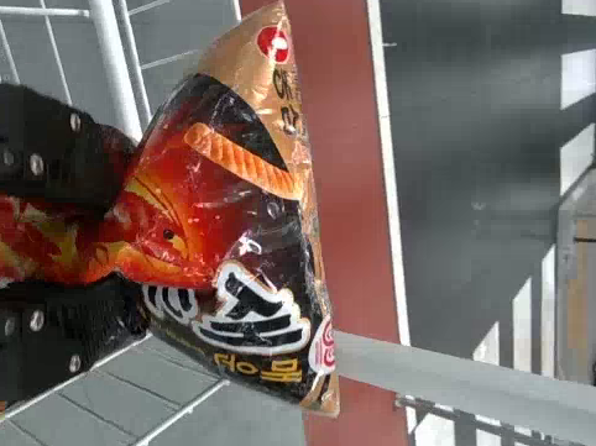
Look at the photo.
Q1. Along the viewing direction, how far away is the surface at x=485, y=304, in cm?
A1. Roughly 368.7 cm.

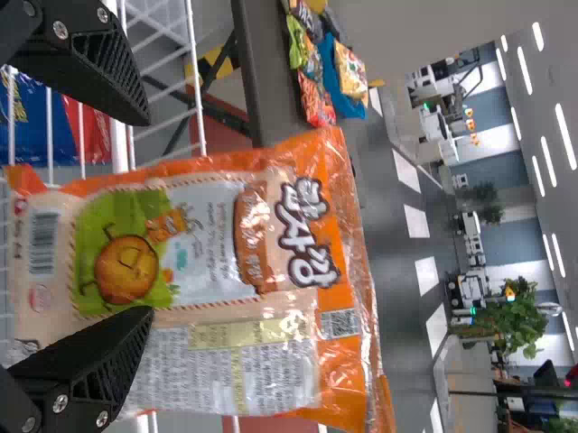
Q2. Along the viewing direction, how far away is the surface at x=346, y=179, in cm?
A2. Roughly 21.0 cm.

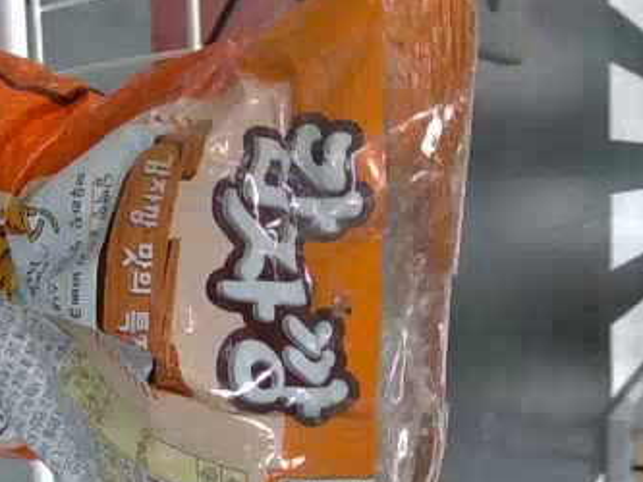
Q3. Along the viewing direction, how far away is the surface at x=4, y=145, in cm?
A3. Roughly 18.4 cm.

